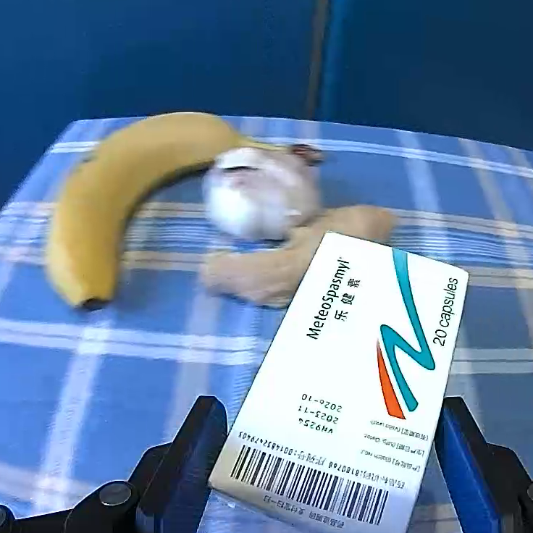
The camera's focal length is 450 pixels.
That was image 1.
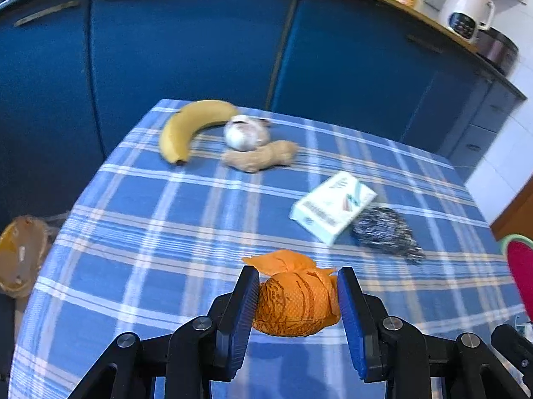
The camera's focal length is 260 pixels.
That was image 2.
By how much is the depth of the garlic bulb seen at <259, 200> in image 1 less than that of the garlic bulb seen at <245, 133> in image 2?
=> 0.101 meters
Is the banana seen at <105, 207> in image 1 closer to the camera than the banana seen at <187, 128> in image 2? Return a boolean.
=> True
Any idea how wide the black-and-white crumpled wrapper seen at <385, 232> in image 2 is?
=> 0.041 meters
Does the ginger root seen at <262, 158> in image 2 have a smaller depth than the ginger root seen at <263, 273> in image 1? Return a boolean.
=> False
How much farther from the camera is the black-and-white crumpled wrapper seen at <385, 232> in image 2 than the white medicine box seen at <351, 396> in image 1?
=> 0.120 meters
